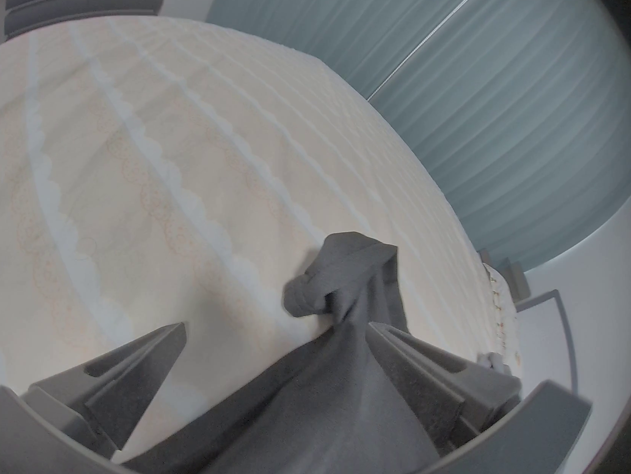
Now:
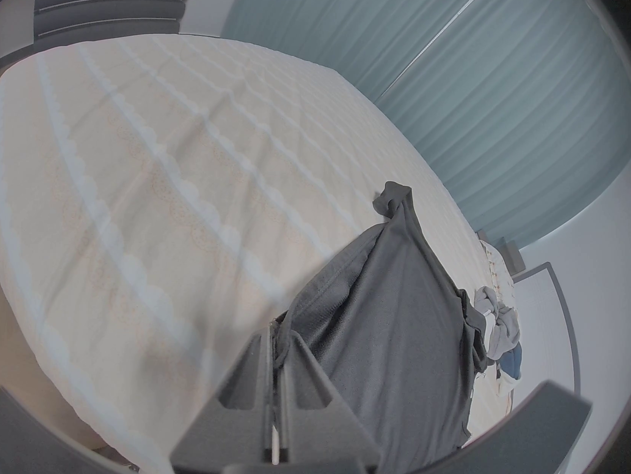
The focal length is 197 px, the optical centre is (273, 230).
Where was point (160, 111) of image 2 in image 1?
out of view
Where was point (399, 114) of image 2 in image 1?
[396, 113]
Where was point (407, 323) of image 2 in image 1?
out of view
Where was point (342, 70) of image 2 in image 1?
[330, 61]
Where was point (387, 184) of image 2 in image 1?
[323, 243]
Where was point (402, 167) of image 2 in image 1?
[390, 180]
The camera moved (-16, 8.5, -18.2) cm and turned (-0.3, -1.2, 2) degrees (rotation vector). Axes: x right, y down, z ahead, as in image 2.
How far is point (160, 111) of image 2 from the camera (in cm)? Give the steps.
Match in image 1: out of view, so can't triangulate
Depth ≈ 18.7 cm
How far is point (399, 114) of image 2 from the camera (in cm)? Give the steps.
Match in image 1: (396, 113)
Lens distortion: too large to triangulate
Depth ≈ 111.5 cm
